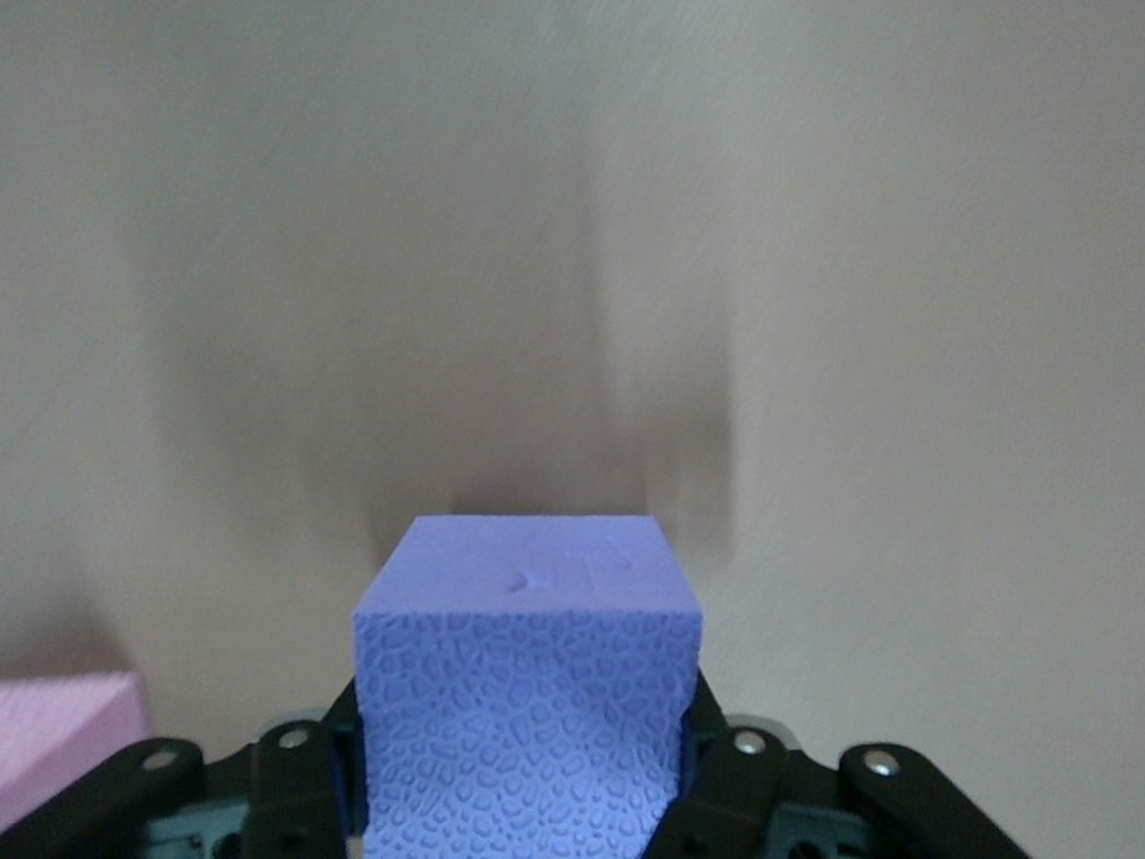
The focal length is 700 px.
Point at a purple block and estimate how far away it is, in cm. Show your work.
Pixel: (526, 645)
Endpoints: (358, 687), (693, 687)
Apparent size = 693 - 358 = 335 px
Actual size ≈ 5.8 cm
Depth = focal length × actual size / apparent size = 700 × 5.8 / 335 = 12.1 cm
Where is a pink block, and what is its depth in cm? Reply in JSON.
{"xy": [61, 723], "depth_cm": 16.6}
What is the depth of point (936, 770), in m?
0.104
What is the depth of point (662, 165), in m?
0.169
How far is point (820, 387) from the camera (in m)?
0.177
